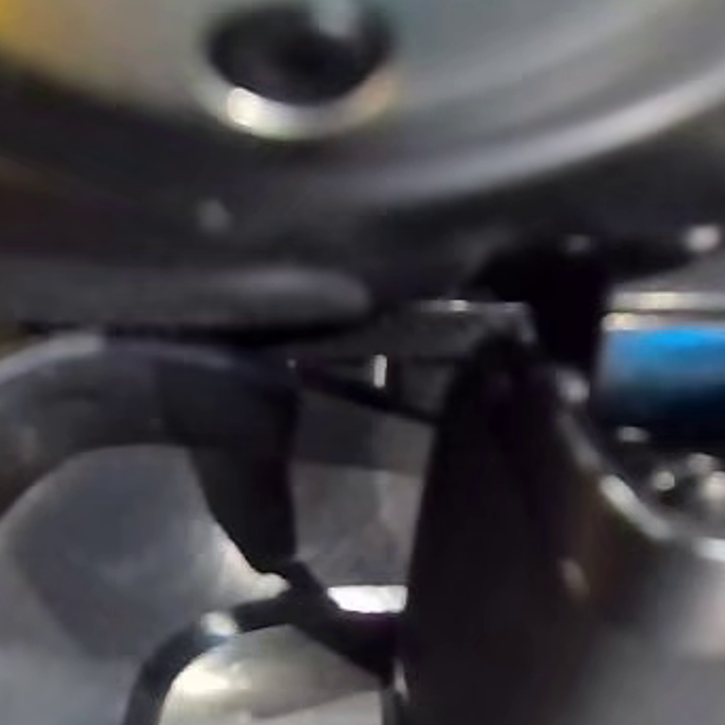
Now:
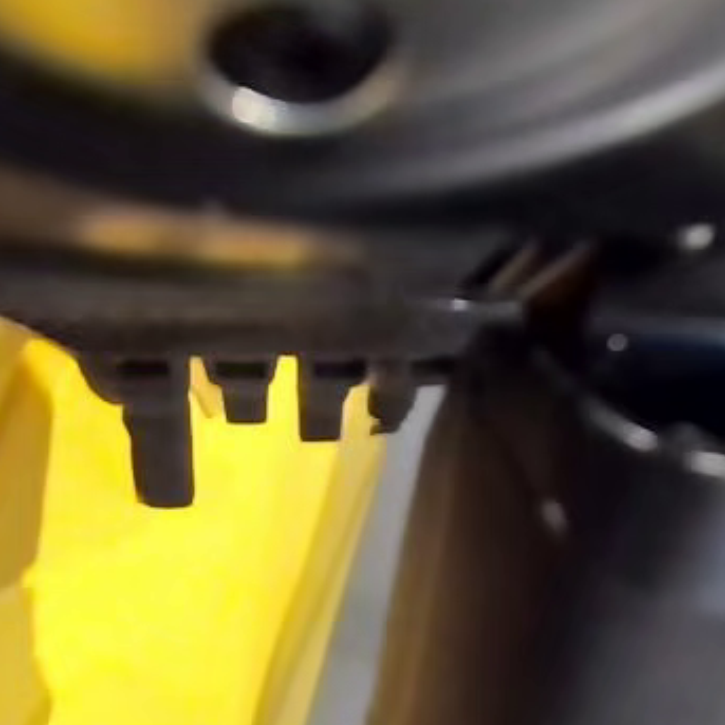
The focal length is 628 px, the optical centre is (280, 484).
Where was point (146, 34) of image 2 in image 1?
moved
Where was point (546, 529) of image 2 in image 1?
on the gripper
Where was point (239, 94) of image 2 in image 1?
moved
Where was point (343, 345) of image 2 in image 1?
on the gripper
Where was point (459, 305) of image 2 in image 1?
on the gripper
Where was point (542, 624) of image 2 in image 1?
on the gripper
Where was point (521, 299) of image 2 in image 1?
on the gripper
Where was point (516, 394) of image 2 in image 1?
on the gripper
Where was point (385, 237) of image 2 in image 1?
on the gripper
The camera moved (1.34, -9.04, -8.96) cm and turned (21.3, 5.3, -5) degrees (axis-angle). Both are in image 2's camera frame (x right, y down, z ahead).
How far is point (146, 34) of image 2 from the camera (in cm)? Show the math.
In image 1: it moved, so can't triangulate
Depth by eye: about 4.6 cm
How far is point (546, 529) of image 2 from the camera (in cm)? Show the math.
In image 1: it moves with the camera, so can't triangulate
Depth by eye: about 5.2 cm
